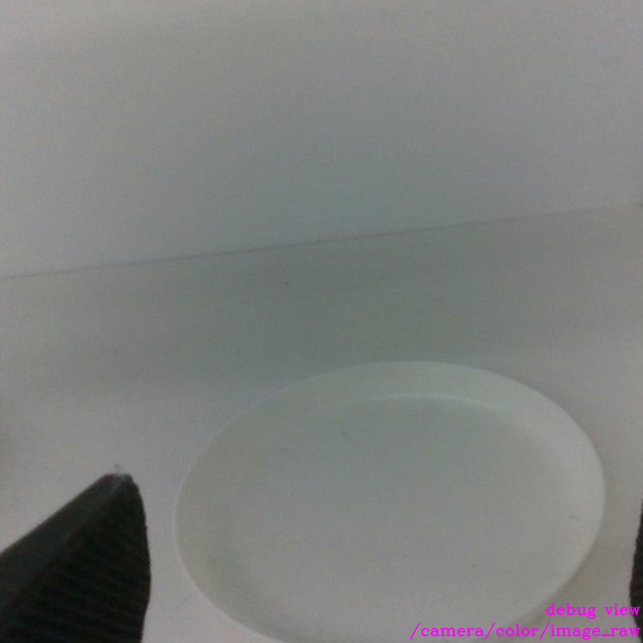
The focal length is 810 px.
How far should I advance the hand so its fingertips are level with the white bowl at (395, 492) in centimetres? Close to 22.0 cm.
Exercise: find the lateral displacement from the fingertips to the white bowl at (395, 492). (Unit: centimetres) 1.4 cm to the right to line up with the white bowl at (395, 492).
